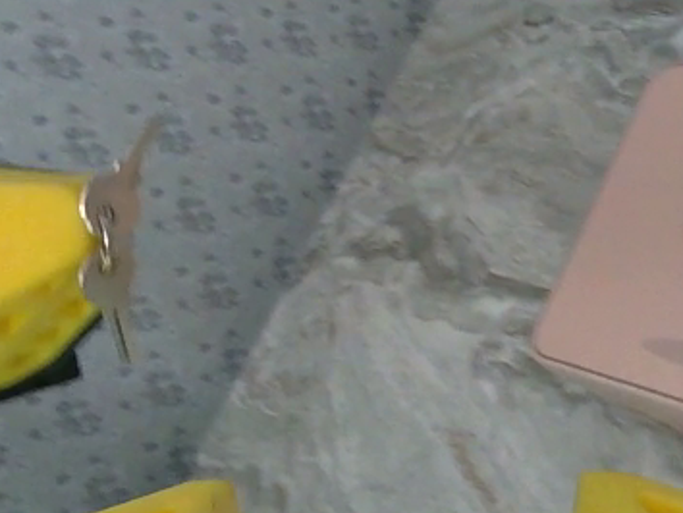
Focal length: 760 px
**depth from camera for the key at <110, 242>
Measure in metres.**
0.162m.

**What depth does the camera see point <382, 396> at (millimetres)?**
580mm.

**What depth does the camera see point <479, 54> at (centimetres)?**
71.9cm.

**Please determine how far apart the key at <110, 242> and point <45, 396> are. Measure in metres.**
0.650m.

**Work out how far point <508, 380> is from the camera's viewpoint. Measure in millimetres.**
488mm.

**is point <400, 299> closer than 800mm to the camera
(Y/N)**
Y.

